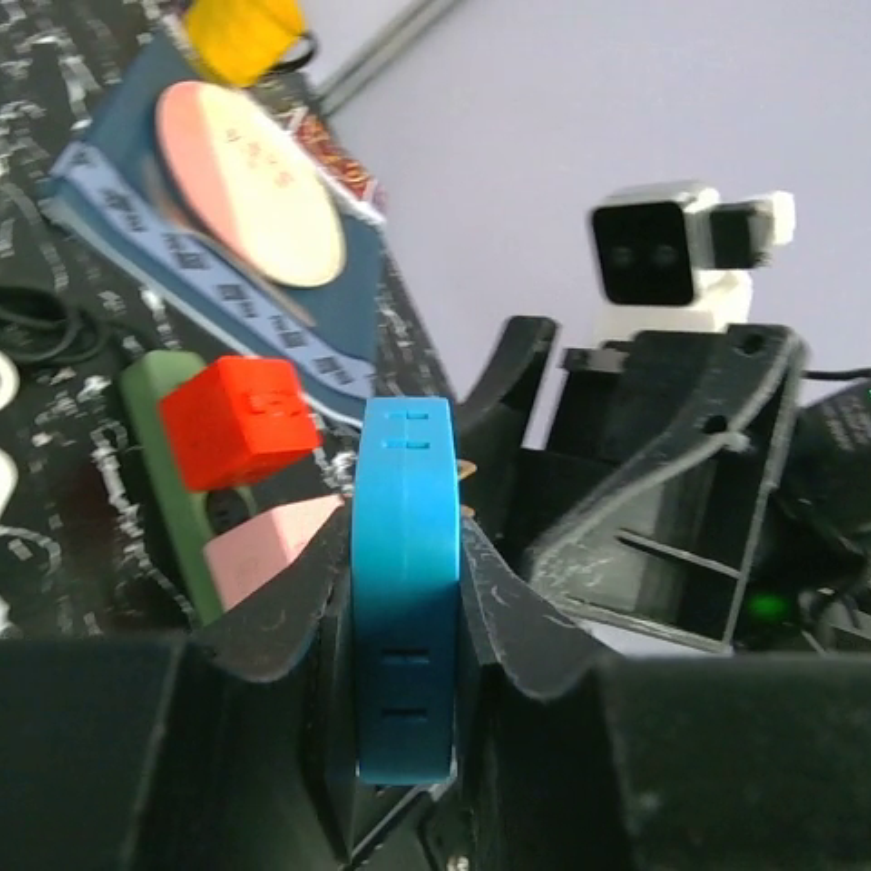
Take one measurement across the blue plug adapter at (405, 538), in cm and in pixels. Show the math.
Physical span ≈ 6.9 cm
Edges: (405, 398), (405, 784)
Span in pixels = 784 − 398 = 386 px
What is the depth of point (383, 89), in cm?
88.1
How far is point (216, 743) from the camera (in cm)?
4.6
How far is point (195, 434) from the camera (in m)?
0.402
